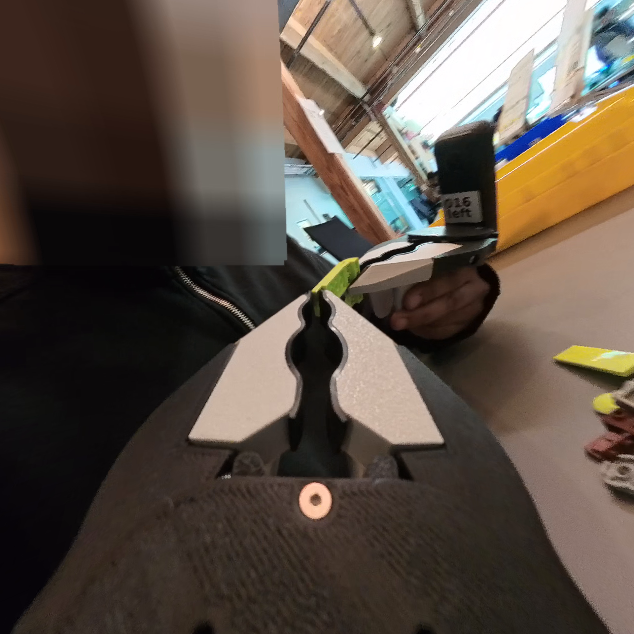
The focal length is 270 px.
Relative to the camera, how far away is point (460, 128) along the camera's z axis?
217mm

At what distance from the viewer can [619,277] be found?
214 mm

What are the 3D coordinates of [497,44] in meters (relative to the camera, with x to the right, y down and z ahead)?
(2.956, -4.457, 4.349)

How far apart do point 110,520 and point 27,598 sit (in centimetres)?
15.7

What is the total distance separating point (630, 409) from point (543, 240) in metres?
0.337

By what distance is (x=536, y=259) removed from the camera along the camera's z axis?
0.335m

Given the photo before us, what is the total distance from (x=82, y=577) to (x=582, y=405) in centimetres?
21.3

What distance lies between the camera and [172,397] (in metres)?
0.075

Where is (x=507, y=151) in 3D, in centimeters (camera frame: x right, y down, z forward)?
(115.2, -100.6, 161.3)

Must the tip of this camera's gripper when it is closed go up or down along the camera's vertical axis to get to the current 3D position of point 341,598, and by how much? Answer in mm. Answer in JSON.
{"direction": "down", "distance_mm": 56}

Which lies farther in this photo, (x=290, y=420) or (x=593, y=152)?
(x=593, y=152)

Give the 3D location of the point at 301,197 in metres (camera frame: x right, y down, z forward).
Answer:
(-0.275, -2.141, 4.771)

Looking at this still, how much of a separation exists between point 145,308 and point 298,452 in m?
0.168

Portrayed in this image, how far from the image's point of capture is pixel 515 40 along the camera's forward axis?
424.8 centimetres

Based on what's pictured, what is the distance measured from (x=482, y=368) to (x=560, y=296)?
4.08 inches

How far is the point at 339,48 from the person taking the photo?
3.881m

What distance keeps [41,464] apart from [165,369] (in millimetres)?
76

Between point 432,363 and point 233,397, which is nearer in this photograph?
point 233,397

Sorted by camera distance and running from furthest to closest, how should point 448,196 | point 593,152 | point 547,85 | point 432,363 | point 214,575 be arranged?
point 547,85
point 593,152
point 432,363
point 448,196
point 214,575

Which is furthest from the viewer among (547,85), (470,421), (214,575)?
(547,85)

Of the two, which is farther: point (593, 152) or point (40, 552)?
point (593, 152)

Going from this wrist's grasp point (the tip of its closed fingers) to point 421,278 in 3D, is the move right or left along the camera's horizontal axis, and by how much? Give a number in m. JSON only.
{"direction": "right", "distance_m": 0.075}

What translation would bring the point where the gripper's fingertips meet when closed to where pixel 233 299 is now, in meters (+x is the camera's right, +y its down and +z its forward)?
(-0.081, -0.002, 0.106)

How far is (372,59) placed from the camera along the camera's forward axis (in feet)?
14.972

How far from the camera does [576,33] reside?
86.1 cm

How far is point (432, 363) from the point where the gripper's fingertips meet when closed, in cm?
18.8

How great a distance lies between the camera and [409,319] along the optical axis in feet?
0.727
